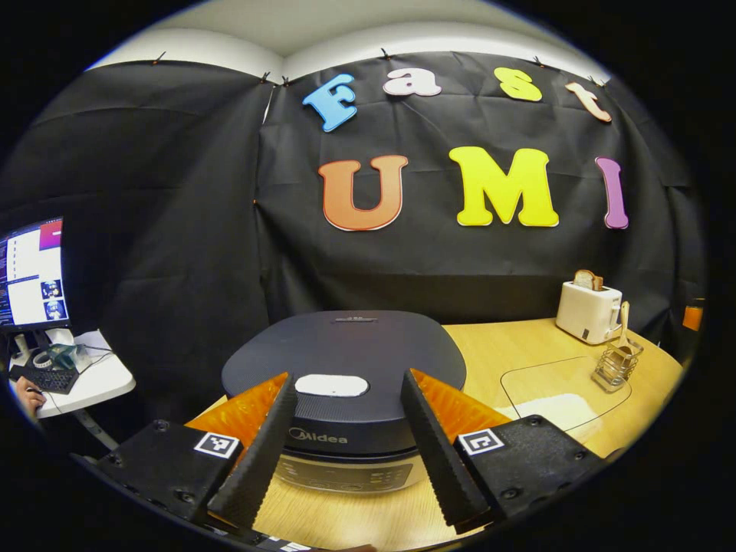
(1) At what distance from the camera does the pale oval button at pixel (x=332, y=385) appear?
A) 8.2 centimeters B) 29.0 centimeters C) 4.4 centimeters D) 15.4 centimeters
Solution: D
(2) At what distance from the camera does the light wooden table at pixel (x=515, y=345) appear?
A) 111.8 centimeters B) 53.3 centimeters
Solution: B
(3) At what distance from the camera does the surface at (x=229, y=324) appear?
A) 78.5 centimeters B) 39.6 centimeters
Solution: A
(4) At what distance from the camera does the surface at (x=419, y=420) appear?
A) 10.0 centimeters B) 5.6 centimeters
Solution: A
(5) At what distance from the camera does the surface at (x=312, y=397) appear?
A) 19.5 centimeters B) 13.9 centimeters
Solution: B
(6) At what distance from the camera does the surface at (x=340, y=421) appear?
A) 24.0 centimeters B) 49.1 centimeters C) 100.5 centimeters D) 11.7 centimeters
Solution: D
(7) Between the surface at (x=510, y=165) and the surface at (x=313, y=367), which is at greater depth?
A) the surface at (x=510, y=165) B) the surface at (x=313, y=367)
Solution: A
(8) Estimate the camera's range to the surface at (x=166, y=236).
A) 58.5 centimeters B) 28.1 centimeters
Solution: A
